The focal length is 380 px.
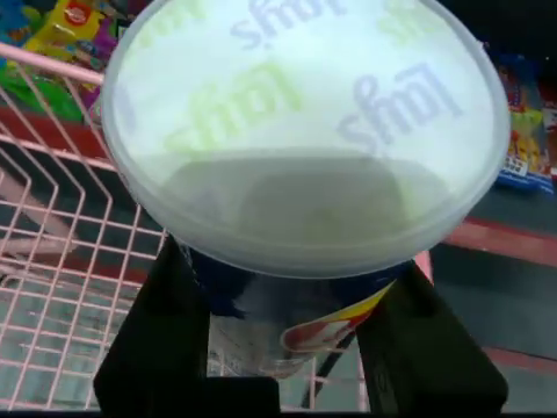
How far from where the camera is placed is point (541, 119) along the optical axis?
1.787 feet

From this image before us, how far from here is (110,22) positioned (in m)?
0.47

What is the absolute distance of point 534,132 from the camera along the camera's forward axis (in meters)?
0.53

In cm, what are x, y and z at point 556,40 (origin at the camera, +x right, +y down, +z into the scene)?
(40.2, -24.5, 58.6)

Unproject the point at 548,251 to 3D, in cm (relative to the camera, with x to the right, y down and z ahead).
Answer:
(34.0, 5.4, 50.3)

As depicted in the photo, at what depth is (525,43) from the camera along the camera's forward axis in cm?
59.2

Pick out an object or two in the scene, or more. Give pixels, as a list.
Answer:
- white lid (302,122)

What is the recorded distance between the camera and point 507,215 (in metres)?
0.49

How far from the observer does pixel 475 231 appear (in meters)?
0.48

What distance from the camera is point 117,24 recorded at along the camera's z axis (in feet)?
1.56

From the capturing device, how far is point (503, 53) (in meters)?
0.59
